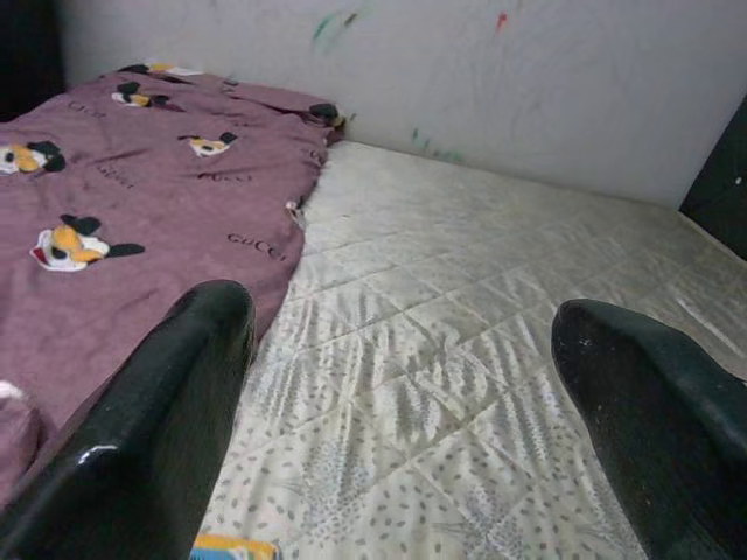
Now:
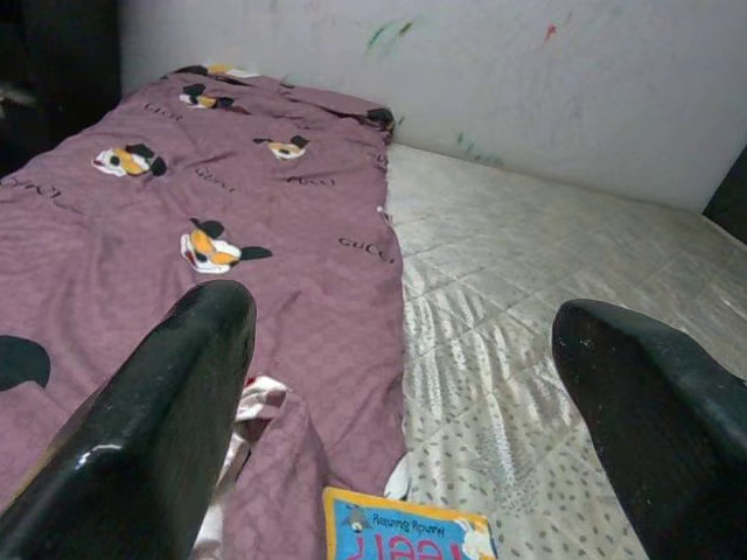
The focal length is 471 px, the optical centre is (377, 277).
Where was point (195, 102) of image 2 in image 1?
[128, 100]
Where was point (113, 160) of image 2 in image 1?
[8, 157]
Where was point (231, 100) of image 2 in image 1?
[166, 98]
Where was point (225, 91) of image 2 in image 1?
[162, 89]
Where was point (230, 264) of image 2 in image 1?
[89, 261]
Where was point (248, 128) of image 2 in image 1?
[176, 126]
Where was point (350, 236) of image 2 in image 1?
[242, 232]
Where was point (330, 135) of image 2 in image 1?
[269, 132]
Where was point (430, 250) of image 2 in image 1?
[340, 247]
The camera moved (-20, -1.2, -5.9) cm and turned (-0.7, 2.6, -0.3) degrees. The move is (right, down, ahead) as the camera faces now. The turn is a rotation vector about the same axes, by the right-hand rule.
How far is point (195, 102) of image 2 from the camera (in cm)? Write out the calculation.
Match in image 1: (128, 100)
Lens distortion: small
Corrected for the turn = (128, 100) rotated by (0.7, -2.6, 0.3) degrees = (100, 87)
Shift in x = 100 - 195 = -95 px
Pixels from centre = 100 - 377 = -277 px
Depth = (focal length * move right - pixels from centre * move ahead) / shift = (471 * (-20) - (-277) * (-5.9)) / (-95) = (-9420 - 1634.3) / (-95) = -11054.3 / (-95) = 116.4 cm
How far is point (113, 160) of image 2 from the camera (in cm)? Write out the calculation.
Match in image 1: (8, 157)
Lens distortion: small
Corrected for the turn = (8, 157) rotated by (0.7, -2.6, 0.3) degrees = (-28, 144)
Shift in x = -28 - 113 = -141 px
Pixels from centre = -28 - 377 = -405 px
Depth = (focal length * move right - pixels from centre * move ahead) / shift = (471 * (-20) - (-405) * (-5.9)) / (-141) = (-9420 - 2389.5) / (-141) = -11809.5 / (-141) = 83.8 cm
